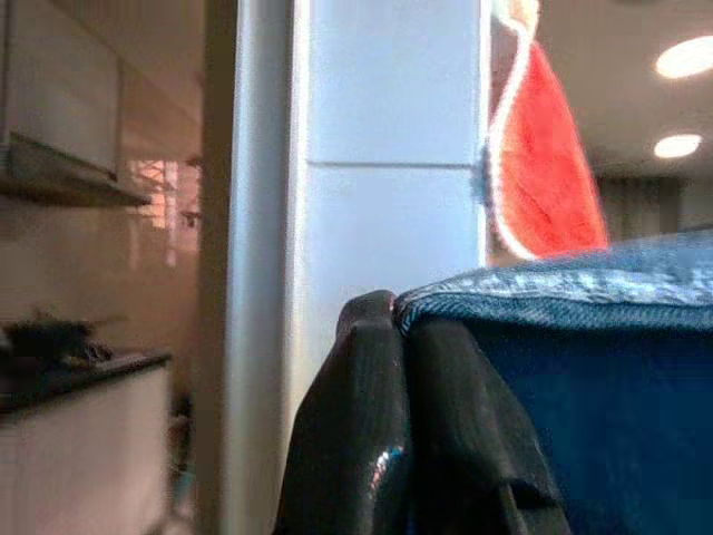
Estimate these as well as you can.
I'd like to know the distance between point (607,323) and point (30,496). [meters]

1.334 m

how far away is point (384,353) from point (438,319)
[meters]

0.013 m

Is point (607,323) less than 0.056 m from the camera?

No

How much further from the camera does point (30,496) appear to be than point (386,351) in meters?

0.958 m

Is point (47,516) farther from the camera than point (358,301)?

Yes

